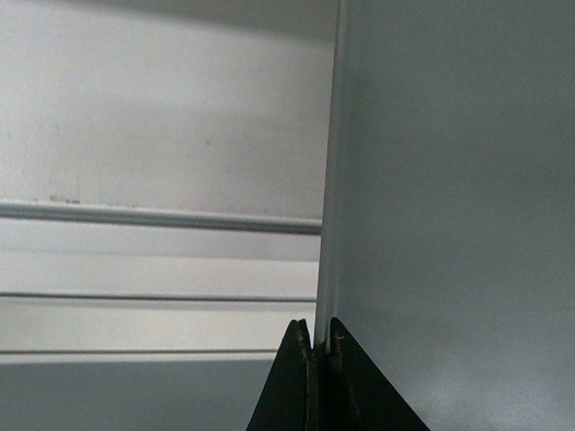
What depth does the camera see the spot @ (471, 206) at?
Roughly 12.3 cm
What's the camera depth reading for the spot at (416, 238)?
Roughly 11.6 cm
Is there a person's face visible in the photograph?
No, there is not.
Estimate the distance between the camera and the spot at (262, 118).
Roughly 27.1 cm
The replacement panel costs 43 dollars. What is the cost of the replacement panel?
The replacement panel costs 43 dollars.
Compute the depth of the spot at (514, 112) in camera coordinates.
Roughly 13.1 cm
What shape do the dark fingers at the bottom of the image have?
Pointed and roughly triangular.
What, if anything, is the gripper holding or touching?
The tips of the gripper appear to meet the edge of a smooth grey panel, although it is unclear whether they are gripping it.
